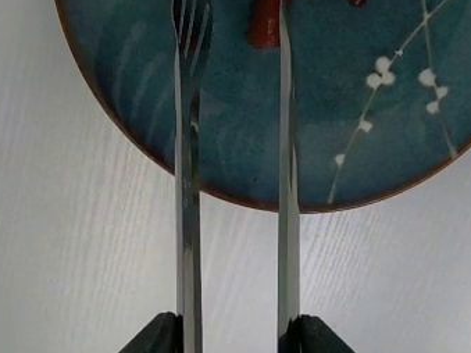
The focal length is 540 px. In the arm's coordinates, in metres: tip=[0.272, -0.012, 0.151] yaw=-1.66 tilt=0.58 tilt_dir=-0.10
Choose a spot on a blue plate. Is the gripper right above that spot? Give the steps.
Blue plate: at (396, 93)
Spot straight below the gripper: (244, 220)
Gap right in the picture ≈ 0.071 m
Gap up in the picture ≈ 0.065 m
Picture right, in the arm's axes = (cos(yaw), sin(yaw)) = (cos(-1.66), sin(-1.66)) = (-0.089, -0.996)
Picture up, in the arm's axes = (-sin(yaw), cos(yaw)) = (0.996, -0.089)
Move = gap right × picture right + gap up × picture up = 0.071 × (-0.089, -0.996) + 0.065 × (0.996, -0.089) = (0.058, -0.077) m
Target = tip + move = (0.272, -0.012) + (0.058, -0.077) = (0.330, -0.089) m
Distance to move = √(0.058² + (-0.077)²) = 0.096 m
Lined up (within 0.02 m)? 0.096 ≥ 0.02, so no
